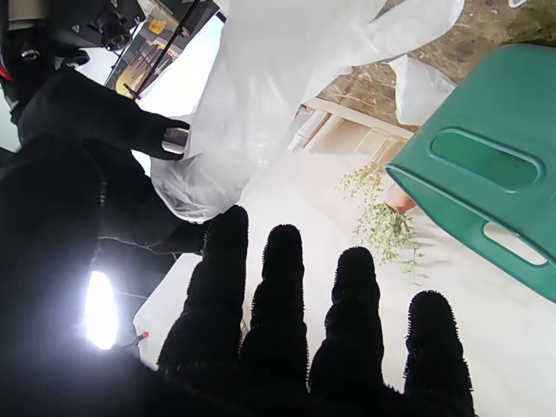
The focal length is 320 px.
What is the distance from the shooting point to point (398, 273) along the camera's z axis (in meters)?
0.681

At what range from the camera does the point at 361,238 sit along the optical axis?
0.771m

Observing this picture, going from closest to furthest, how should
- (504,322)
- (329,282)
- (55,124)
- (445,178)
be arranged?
(55,124), (445,178), (504,322), (329,282)

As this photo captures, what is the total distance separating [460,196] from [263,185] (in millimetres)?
939

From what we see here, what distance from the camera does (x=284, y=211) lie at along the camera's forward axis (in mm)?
1015

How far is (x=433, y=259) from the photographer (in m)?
0.640

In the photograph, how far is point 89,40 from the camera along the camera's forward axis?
0.611 feet

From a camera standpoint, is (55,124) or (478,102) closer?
(55,124)

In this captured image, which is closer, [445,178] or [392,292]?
[445,178]

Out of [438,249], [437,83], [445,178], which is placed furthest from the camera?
[438,249]

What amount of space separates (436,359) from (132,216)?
15.7 centimetres

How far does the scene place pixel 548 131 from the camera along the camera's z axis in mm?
234

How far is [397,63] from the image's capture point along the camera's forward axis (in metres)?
0.441

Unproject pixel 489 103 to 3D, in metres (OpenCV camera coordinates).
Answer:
(0.168, -0.083, 0.265)

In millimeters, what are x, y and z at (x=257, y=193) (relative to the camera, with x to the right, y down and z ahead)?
(-77, -54, 1164)

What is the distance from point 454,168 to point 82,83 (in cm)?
26.1

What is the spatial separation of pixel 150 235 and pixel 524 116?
0.276m

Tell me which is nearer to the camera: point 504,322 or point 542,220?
point 542,220

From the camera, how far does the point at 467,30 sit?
1.026 feet

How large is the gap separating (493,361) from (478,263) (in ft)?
0.519

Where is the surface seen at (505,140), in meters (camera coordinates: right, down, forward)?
(0.166, -0.050, 0.245)

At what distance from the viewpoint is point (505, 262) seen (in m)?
0.426

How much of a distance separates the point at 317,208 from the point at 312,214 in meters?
0.022
